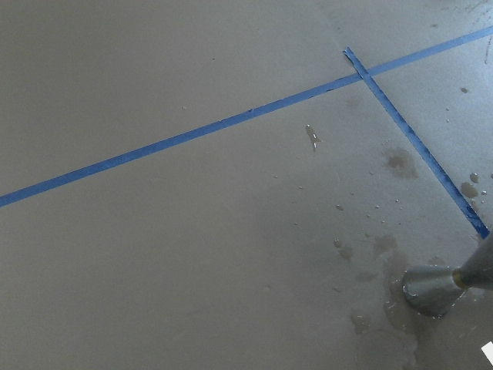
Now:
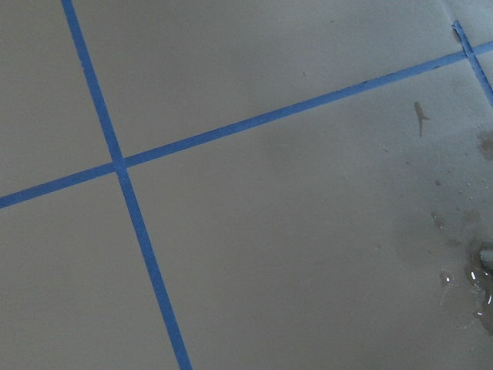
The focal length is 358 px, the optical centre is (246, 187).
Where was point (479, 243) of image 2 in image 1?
[399, 275]
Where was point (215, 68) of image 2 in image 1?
[86, 111]
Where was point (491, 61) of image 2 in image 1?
[389, 80]
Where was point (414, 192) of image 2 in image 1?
[311, 219]
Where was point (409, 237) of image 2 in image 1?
[308, 272]
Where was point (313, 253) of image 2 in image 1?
[185, 302]
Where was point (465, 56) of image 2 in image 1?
[360, 78]
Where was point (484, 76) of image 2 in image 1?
[383, 94]
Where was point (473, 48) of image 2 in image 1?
[367, 69]
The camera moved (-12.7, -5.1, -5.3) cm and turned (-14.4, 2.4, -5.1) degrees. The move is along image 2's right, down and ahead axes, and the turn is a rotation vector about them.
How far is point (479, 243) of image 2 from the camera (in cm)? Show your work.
Match in image 1: (399, 275)
Lens distortion: small
Without the rotation = (399, 275) rotated by (14.4, -2.4, 5.1) degrees = (373, 195)
Shift in x = 373 − 479 = -106 px
Pixels from centre = 373 − 246 = 127 px
Depth = (focal length × move right − pixels from centre × move ahead) ÷ shift = (358 × (-12.7) − 127 × (-5.3)) ÷ (-106) = (-4546.6 − (-673.1)) ÷ (-106) = -3873.5 ÷ (-106) = 36.5 cm
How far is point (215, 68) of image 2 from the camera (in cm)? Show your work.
Match in image 1: (86, 111)
Lens distortion: small
Without the rotation = (86, 111) rotated by (14.4, -2.4, 5.1) degrees = (63, -10)
Shift in x = 63 − 215 = -152 px
Pixels from centre = 63 − 246 = -183 px
Depth = (focal length × move right − pixels from centre × move ahead) ÷ shift = (358 × (-12.7) − (-183) × (-5.3)) ÷ (-152) = (-4546.6 − 969.9) ÷ (-152) = -5516.5 ÷ (-152) = 36.3 cm
